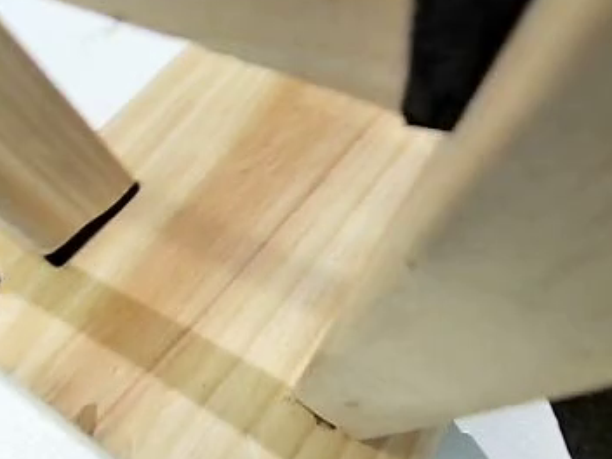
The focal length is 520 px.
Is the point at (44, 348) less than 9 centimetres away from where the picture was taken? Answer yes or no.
No
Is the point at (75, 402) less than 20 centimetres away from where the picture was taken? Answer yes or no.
Yes
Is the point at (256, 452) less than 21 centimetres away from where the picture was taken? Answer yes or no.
Yes
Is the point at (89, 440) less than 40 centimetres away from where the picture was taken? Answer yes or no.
Yes
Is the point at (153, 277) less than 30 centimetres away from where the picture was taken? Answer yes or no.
Yes
